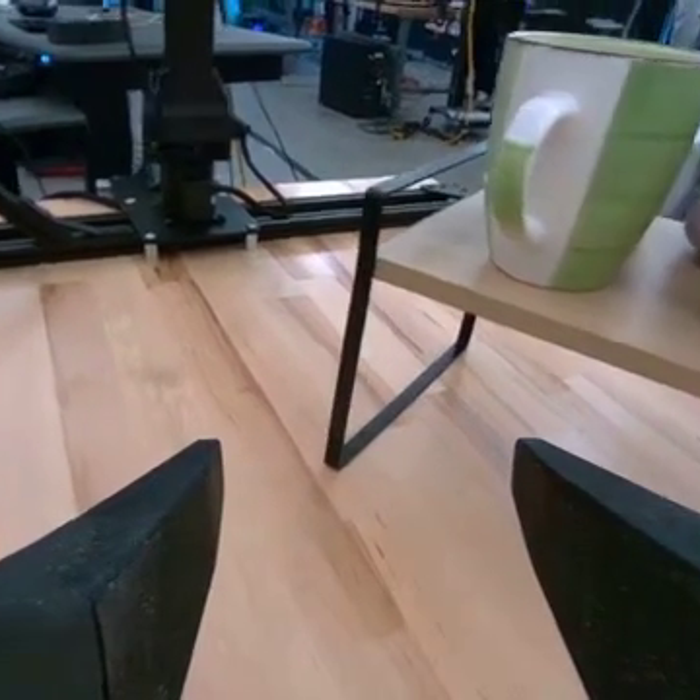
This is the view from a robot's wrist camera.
Would a gripper nudging the mug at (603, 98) straight to the image's vertical midline push it left or right?
=> left
In the camera view, which side of the white handle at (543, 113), left or right, faces away from the gripper?
=> right
